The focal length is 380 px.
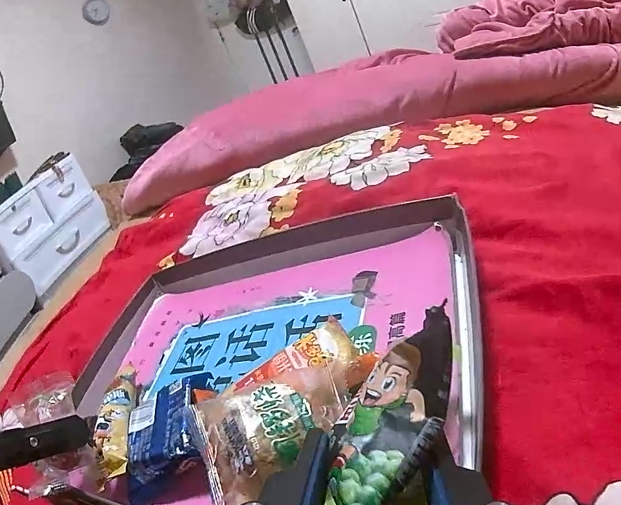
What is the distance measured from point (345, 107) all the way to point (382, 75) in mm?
107

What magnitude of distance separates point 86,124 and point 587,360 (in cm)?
250.9

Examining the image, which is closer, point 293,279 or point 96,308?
point 293,279

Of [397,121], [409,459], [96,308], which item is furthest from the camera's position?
[397,121]

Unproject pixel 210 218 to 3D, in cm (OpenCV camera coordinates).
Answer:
(-13.4, -4.9, 50.1)

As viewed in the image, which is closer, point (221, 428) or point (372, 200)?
point (221, 428)

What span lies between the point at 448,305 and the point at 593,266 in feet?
0.290

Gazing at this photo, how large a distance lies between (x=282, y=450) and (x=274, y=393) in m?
0.025

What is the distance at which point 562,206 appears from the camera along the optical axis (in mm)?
226

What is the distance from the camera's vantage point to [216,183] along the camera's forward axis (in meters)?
0.715

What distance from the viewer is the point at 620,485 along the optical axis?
80 mm

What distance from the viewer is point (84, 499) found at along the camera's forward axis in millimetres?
173

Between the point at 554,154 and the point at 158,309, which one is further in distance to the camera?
the point at 158,309

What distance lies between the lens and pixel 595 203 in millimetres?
214

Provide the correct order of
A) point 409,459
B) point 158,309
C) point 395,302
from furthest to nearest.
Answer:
point 158,309
point 395,302
point 409,459

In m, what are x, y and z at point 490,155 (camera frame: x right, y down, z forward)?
(0.157, -0.095, 0.314)

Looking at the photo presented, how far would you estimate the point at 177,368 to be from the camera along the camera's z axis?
27.3 centimetres

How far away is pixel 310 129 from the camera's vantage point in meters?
0.627

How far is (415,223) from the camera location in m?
0.274

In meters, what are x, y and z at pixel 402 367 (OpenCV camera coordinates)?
(0.028, 0.035, 0.110)

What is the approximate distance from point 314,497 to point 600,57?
759mm

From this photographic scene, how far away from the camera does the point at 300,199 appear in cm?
40.3

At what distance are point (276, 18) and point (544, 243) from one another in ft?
11.103
